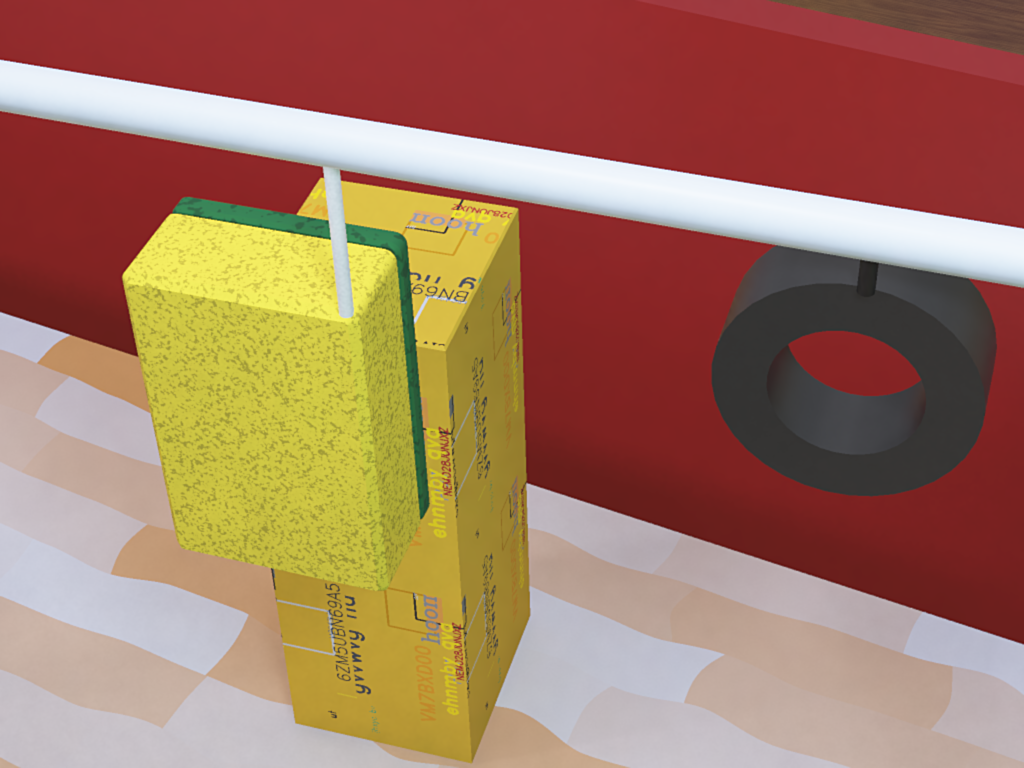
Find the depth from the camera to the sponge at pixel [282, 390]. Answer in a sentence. The estimated depth of the sponge at pixel [282, 390] from the camera is 0.432 metres.
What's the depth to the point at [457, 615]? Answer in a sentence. Along the camera's viewing axis, the point at [457, 615] is 0.624 metres out.
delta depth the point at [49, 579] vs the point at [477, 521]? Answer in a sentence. Measured from the camera, the point at [49, 579] sits behind the point at [477, 521] by 0.127 metres.
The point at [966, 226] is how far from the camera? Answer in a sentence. From the lens, the point at [966, 226] is about 0.348 metres away.
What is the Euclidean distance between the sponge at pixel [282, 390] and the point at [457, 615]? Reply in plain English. Straight-line distance, the sponge at pixel [282, 390] to the point at [457, 615]: 0.208 metres.
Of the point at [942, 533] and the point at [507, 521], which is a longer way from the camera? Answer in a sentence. For the point at [942, 533] versus the point at [507, 521], the deeper object is the point at [942, 533].
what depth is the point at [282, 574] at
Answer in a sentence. The estimated depth of the point at [282, 574] from the camera is 0.637 metres.
